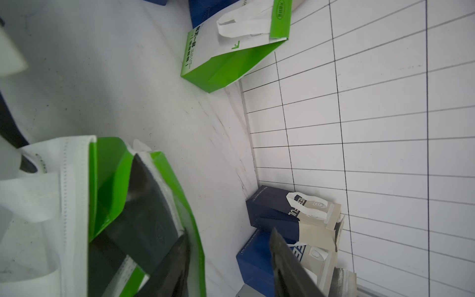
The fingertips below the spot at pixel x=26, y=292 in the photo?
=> No.
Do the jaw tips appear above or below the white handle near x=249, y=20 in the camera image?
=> The jaw tips appear below the white handle near x=249, y=20 in the camera image.
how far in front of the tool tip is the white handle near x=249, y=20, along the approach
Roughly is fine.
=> I'd say 30 centimeters.
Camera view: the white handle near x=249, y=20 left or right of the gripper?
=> Right, as far as I can tell.
